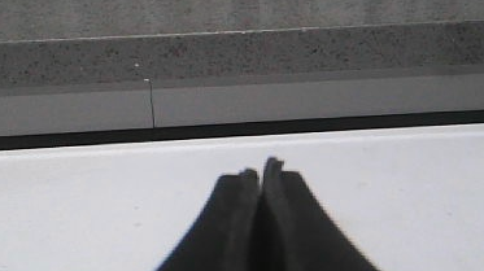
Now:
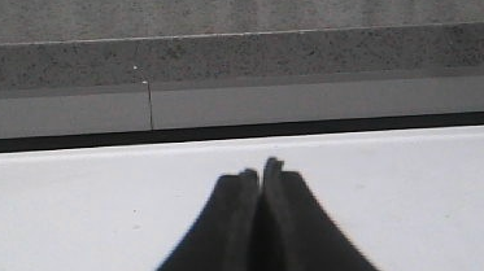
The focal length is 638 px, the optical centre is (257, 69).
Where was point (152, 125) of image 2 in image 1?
[154, 122]
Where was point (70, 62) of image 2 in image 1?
[72, 60]
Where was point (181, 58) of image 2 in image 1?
[182, 56]
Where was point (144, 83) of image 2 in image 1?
[146, 81]
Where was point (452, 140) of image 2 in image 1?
[454, 138]
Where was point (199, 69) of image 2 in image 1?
[201, 67]
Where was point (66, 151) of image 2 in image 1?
[68, 148]
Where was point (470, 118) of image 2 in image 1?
[472, 116]
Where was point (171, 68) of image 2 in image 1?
[173, 65]
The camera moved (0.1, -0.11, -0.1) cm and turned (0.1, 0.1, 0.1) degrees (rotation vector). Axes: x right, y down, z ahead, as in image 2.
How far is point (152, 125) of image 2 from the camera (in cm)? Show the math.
In image 1: (154, 122)
Lens distortion: small
With the camera's turn undone = (154, 122) rotated by (-0.1, -0.1, -0.1) degrees = (153, 123)
Disparity in y = 123 - 125 = -2 px, too small to triangulate
Depth ≈ 53.5 cm
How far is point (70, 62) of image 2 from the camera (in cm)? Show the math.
In image 1: (72, 60)
Lens distortion: small
With the camera's turn undone = (72, 60) rotated by (-0.1, -0.1, -0.1) degrees = (71, 61)
Disparity in x = 71 - 70 = 1 px, too small to triangulate
Depth ≈ 49.6 cm
